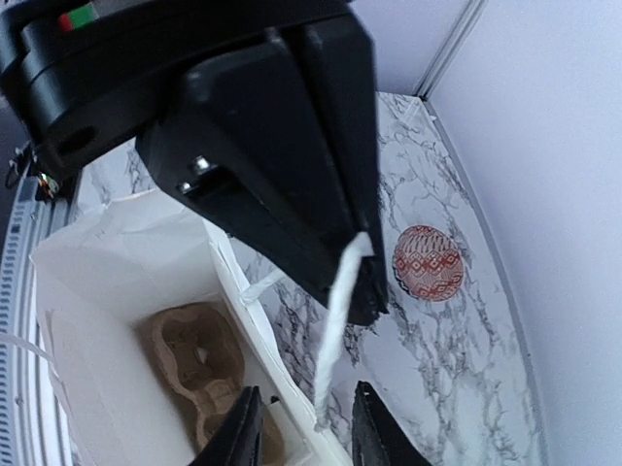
Along the optical axis, pixel (394,314) is offset behind pixel (224,208) by thirty-seven centimetres.
From the viewpoint of this photo, pixel (172,136) is seven centimetres away.
The direct distance between pixel (392,303) and pixel (520,192) works out to thirty-three centimetres.
The direct distance between pixel (224,208) and pixel (172,136) works out to three centimetres.
The range from the camera to pixel (520,192) is fifty-three centimetres.
From the viewpoint of this photo, pixel (176,173) is eight centimetres away.
The estimated depth of pixel (392,303) from the camera is forty-seven centimetres.
